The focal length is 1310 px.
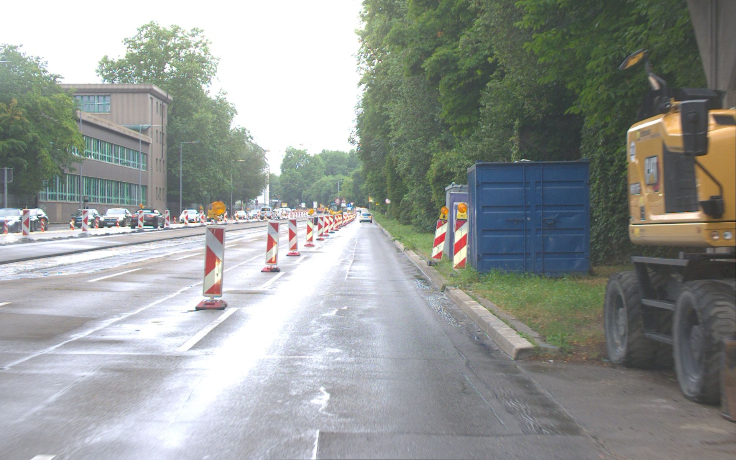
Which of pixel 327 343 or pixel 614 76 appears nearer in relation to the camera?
pixel 327 343

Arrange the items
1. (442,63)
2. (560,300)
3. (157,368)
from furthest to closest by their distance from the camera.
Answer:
(442,63)
(560,300)
(157,368)

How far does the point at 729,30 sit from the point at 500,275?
1096 centimetres

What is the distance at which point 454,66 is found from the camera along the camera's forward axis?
1817 inches

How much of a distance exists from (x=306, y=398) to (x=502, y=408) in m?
1.63

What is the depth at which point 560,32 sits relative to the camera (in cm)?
3103

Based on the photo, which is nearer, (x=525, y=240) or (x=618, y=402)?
(x=618, y=402)

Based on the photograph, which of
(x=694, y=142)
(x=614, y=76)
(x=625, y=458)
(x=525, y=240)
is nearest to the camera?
(x=625, y=458)

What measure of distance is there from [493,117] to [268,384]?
3097cm

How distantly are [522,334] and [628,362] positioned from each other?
2462 millimetres

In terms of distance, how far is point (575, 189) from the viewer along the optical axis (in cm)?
2687

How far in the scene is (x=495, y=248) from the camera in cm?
2693

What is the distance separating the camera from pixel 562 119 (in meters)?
38.6

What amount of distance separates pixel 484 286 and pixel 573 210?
14.0 feet

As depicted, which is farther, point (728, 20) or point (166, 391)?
point (728, 20)

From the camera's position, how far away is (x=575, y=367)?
13465mm

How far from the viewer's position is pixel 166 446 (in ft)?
28.6

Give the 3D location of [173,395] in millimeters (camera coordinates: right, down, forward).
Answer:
(-1605, 1413, 10989)

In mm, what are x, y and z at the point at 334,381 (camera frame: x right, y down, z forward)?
(-285, 1428, 12115)

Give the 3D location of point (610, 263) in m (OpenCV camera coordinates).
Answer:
(6.00, 0.93, 32.21)

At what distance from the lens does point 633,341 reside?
13242 mm

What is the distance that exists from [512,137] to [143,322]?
83.5 feet

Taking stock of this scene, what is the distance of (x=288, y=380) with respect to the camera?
39.2 ft
